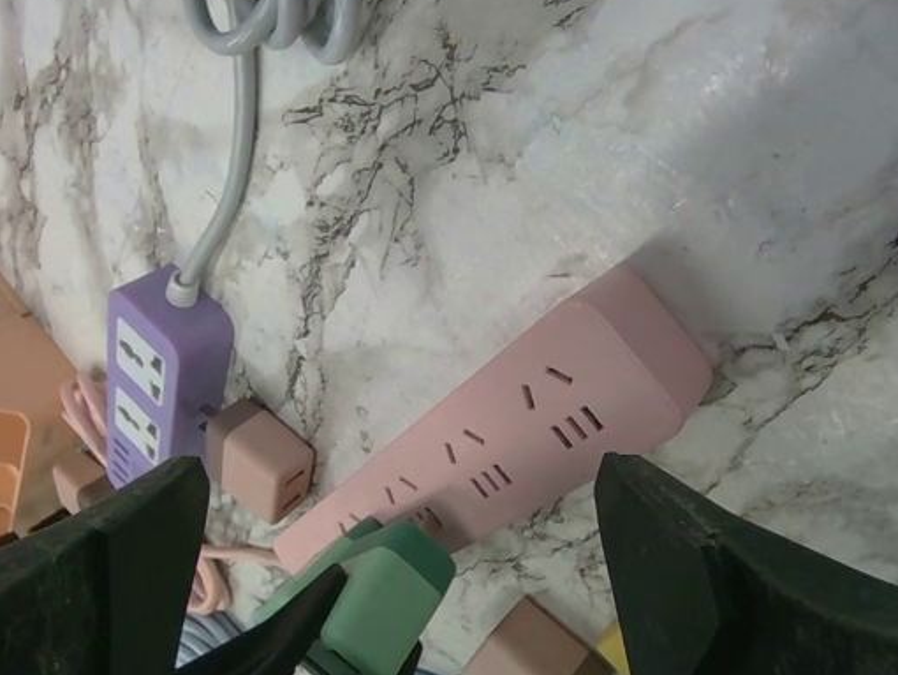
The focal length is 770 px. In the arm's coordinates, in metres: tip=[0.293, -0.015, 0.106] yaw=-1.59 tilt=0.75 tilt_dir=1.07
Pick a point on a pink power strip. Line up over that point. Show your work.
Pink power strip: pixel (590, 390)
Spot straight below the gripper: (577, 337)
Error right in the image ≈ 0.005 m
Error up in the image ≈ -0.014 m
Image right, in the arm's axes = (cos(yaw), sin(yaw)) = (cos(-1.59), sin(-1.59)) = (-0.019, -1.000)
Image up, in the arm's axes = (-sin(yaw), cos(yaw)) = (1.000, -0.019)
Move = error right × image right + error up × image up = 0.005 × (-0.019, -1.000) + (-0.014) × (1.000, -0.019) = (-0.014, -0.005) m
Target = tip + move = (0.293, -0.015) + (-0.014, -0.005) = (0.279, -0.020) m
Distance to move = √((-0.014)² + (-0.005)²) = 0.015 m
Lined up already (within 0.02 m)? 0.015 < 0.02, so yes
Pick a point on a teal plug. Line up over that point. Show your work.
Teal plug: pixel (393, 561)
Spot straight below the gripper: (577, 337)
Error right in the image ≈ -0.037 m
Error up in the image ≈ -0.077 m
Image right, in the arm's axes = (cos(yaw), sin(yaw)) = (cos(-1.59), sin(-1.59)) = (-0.019, -1.000)
Image up, in the arm's axes = (-sin(yaw), cos(yaw)) = (1.000, -0.019)
Move = error right × image right + error up × image up = -0.037 × (-0.019, -1.000) + (-0.077) × (1.000, -0.019) = (-0.076, 0.038) m
Target = tip + move = (0.293, -0.015) + (-0.076, 0.038) = (0.217, 0.023) m
Distance to move = √((-0.076)² + 0.038²) = 0.085 m
Lined up already (within 0.02 m)? 0.085 ≥ 0.02, so no
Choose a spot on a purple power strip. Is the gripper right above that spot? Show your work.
Purple power strip: pixel (171, 341)
Spot straight below the gripper: (577, 337)
Error right in the image ≈ -0.184 m
Error up in the image ≈ -0.064 m
Image right, in the arm's axes = (cos(yaw), sin(yaw)) = (cos(-1.59), sin(-1.59)) = (-0.019, -1.000)
Image up, in the arm's axes = (-sin(yaw), cos(yaw)) = (1.000, -0.019)
Move = error right × image right + error up × image up = -0.184 × (-0.019, -1.000) + (-0.064) × (1.000, -0.019) = (-0.061, 0.185) m
Target = tip + move = (0.293, -0.015) + (-0.061, 0.185) = (0.232, 0.170) m
Distance to move = √((-0.061)² + 0.185²) = 0.195 m
Lined up (within 0.02 m)? 0.195 ≥ 0.02, so no
